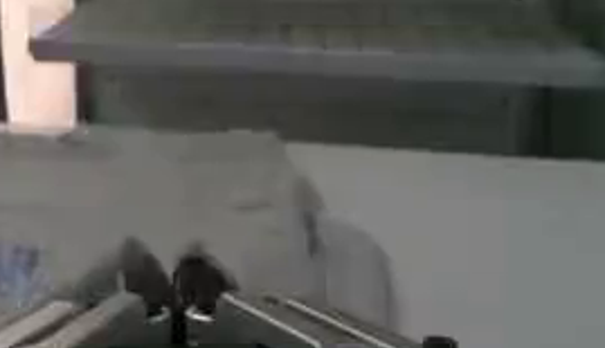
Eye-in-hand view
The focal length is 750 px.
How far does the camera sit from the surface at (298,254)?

Depth: 47.2 centimetres.

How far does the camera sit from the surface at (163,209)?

Depth: 51.4 centimetres.

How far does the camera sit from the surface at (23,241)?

Depth: 46.0 centimetres.

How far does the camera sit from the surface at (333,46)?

Depth: 117.8 centimetres.

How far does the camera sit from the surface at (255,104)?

Depth: 154.7 centimetres.

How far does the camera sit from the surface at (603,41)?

Depth: 125.6 centimetres.

